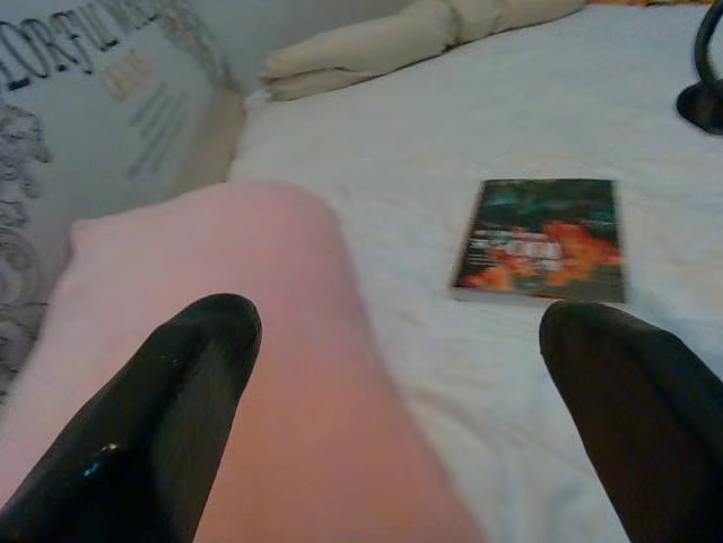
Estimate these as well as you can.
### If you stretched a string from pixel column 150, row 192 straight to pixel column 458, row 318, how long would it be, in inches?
17.7 inches

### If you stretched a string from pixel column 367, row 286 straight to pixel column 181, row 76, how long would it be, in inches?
27.1 inches

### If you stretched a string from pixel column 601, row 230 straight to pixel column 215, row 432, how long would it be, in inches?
18.0 inches

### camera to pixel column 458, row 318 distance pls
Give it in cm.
40.9 centimeters

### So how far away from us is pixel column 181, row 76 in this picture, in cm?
90.4 centimeters

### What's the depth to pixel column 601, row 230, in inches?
17.8 inches

